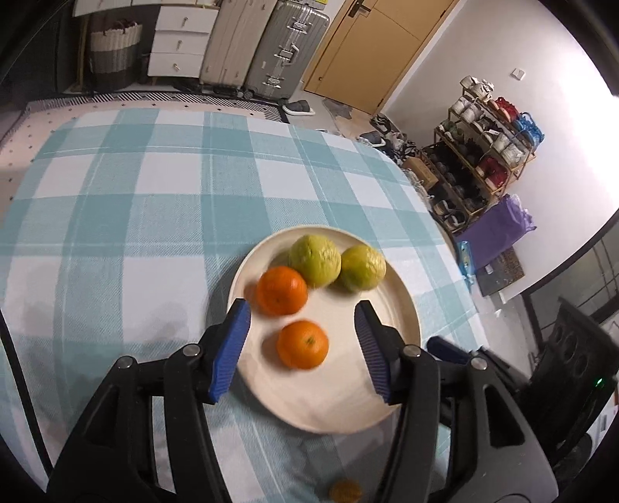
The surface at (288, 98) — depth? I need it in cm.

Its depth is about 178.0 cm.

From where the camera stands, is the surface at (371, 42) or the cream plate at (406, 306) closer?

The cream plate at (406, 306).

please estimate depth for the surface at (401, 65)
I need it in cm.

Depth: 218.6 cm.

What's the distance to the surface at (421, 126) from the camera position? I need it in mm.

About 2238 mm.

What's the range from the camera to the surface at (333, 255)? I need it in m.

Around 0.226 m.

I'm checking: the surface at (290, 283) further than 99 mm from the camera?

Yes.

